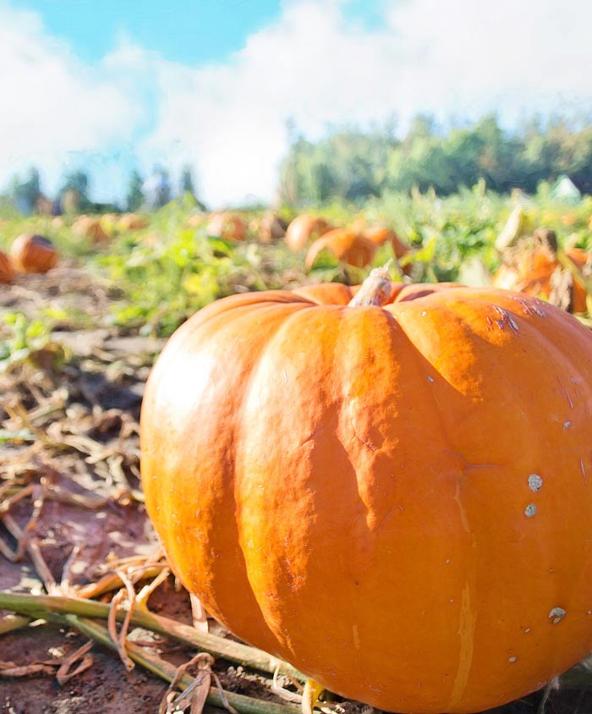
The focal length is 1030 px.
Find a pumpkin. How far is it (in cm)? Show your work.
Pixel: (343, 248)
Opposite edges: (309, 248), (376, 248)
Size in the image = 376 − 309 = 67 px
True size ≈ 30.0 cm
Distance = focal length × true size ÷ size in the image = 1030 × 30.0 ÷ 67 = 461.2 cm
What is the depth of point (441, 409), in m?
1.53
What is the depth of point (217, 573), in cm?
163.6
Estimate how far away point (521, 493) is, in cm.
149.8
